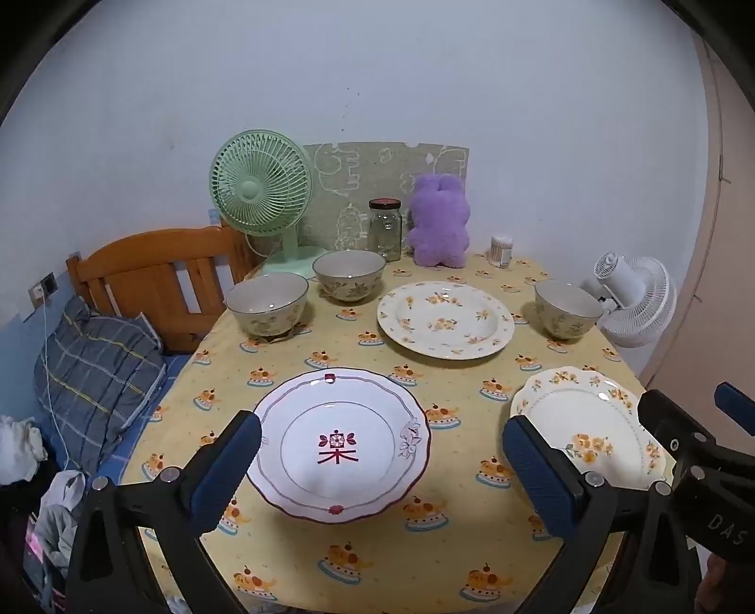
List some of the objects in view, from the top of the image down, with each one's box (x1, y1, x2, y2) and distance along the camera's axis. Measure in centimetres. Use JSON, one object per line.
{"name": "green fan", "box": [210, 130, 326, 278], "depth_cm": 42.8}
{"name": "purple plush toy", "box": [407, 174, 470, 268], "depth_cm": 59.3}
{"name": "glass jar", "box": [368, 198, 402, 262], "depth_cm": 62.1}
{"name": "floral ceramic bowl", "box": [312, 250, 386, 302], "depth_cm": 53.4}
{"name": "floral ceramic bowl", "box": [226, 272, 309, 336], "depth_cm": 44.7}
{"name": "floral ceramic bowl", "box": [534, 279, 603, 340], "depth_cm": 44.4}
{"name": "white plate", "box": [378, 281, 515, 360], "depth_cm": 46.1}
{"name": "white plate", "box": [511, 367, 665, 489], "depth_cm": 28.2}
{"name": "white plate", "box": [247, 368, 430, 523], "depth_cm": 27.4}

